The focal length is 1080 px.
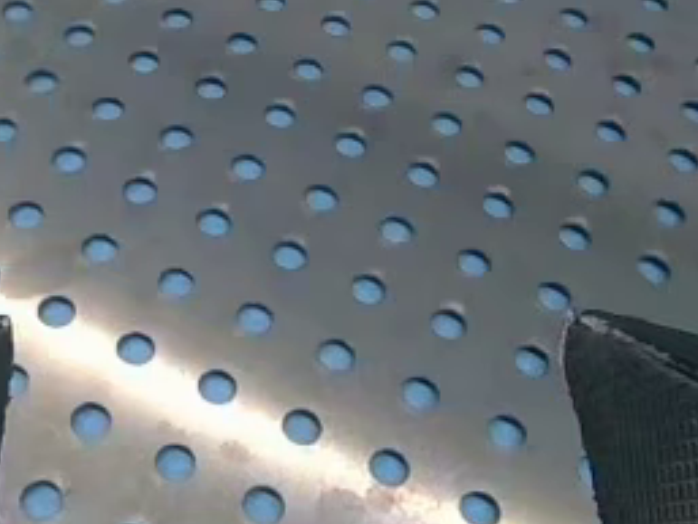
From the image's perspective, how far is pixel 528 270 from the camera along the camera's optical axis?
0.721ft

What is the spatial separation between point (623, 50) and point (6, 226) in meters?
0.151

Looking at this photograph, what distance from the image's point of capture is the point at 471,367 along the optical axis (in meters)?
0.203

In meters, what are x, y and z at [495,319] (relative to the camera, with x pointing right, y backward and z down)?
(0.027, -0.211, 0.011)

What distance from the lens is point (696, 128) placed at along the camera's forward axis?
253mm

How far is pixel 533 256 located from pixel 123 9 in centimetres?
10.5

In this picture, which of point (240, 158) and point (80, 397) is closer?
point (80, 397)

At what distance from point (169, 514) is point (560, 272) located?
0.307ft

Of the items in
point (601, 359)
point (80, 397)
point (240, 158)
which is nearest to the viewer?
point (601, 359)

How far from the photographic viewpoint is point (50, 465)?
6.78 inches

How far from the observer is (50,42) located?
0.746 ft

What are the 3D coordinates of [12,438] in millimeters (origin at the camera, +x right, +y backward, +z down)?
(-56, -173, 30)

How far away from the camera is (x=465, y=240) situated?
221 millimetres

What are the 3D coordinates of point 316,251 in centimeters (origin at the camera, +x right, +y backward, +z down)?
(-0.7, -21.0, -0.2)

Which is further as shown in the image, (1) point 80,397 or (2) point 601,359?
(1) point 80,397

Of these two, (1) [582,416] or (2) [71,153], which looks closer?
(1) [582,416]

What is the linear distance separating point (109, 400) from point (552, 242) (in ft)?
0.316

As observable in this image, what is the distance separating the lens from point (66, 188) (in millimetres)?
205

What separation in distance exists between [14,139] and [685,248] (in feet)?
0.453

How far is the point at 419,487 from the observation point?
186 millimetres

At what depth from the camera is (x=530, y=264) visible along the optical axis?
0.221 meters

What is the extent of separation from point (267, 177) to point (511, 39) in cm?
7.6

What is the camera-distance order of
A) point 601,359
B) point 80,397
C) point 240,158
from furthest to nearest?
point 240,158 > point 80,397 > point 601,359
